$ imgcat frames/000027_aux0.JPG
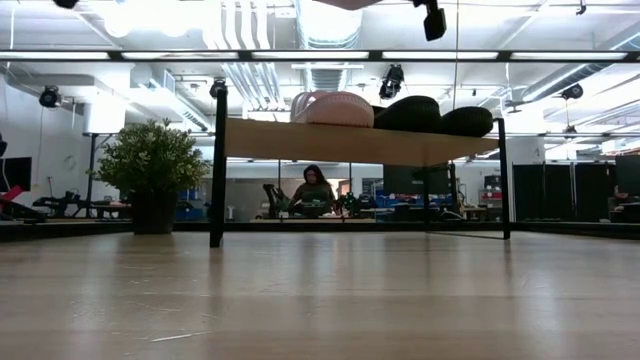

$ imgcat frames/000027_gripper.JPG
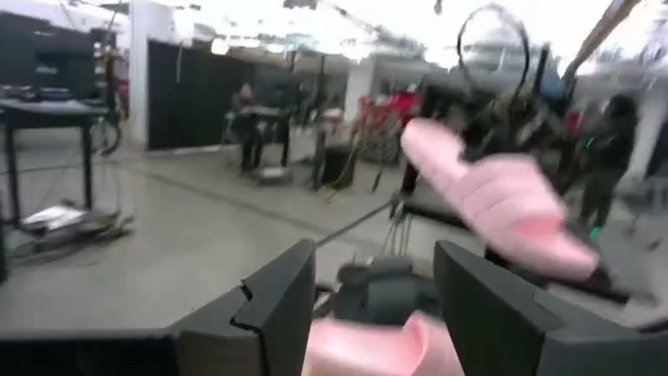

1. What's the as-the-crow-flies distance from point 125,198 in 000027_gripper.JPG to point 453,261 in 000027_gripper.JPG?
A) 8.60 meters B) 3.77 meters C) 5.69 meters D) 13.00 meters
B
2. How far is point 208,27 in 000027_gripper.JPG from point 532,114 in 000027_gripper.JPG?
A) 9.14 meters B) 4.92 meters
B
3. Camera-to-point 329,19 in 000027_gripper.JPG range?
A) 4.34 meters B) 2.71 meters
A
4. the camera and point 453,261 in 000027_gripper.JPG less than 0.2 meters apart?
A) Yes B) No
A
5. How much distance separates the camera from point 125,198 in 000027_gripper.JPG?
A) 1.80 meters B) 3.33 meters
B
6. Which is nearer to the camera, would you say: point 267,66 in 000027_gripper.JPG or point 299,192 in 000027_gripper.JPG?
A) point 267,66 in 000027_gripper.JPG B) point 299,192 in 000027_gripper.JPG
B
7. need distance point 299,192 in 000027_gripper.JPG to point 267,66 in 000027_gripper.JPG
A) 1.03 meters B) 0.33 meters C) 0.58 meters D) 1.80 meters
D
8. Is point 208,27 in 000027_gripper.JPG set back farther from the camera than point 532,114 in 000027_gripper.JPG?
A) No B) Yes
B
